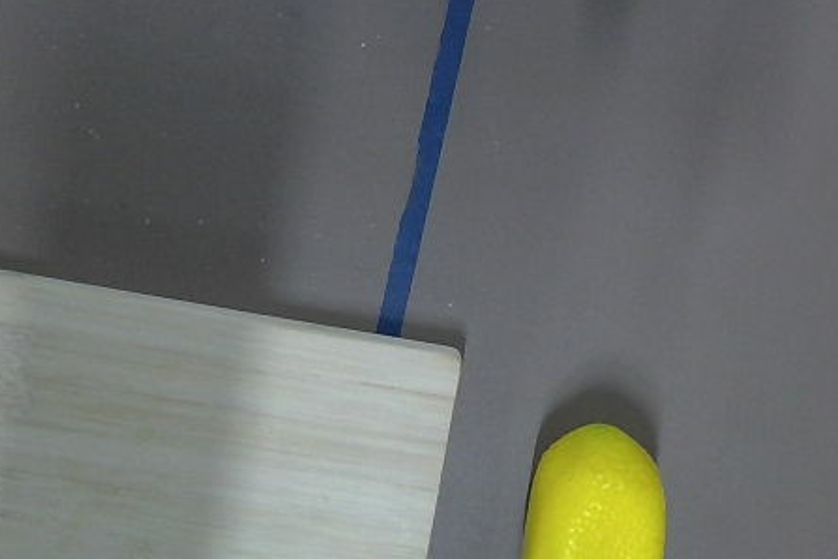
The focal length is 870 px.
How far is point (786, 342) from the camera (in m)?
0.36
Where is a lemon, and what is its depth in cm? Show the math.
Pixel: (597, 501)
Edges: (525, 528), (665, 543)
Apparent size = sqrt((665 - 525)^2 + (543 - 528)^2) = 141 px
Actual size: about 5.3 cm
Depth = focal length * actual size / apparent size = 870 * 5.3 / 141 = 32.7 cm
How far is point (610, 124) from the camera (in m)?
0.35
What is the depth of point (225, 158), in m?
0.34
